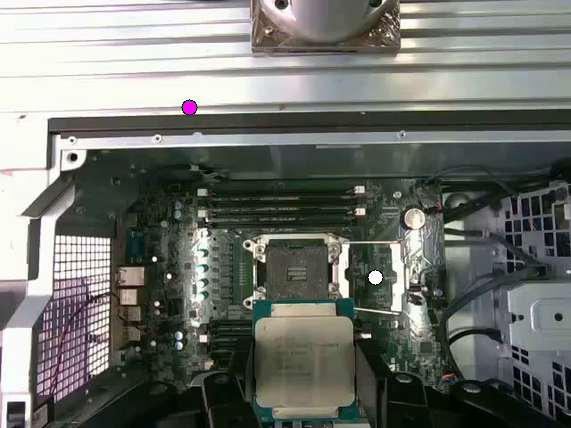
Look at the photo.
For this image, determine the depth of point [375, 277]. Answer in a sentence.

The z-distance from the camera to point [375, 277] is 339 mm.

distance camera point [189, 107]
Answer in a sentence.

Point [189, 107] appears at a camera distance of 372 mm.

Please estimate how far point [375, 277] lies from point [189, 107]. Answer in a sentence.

The vector from point [375, 277] to point [189, 107] has a length of 257 mm.

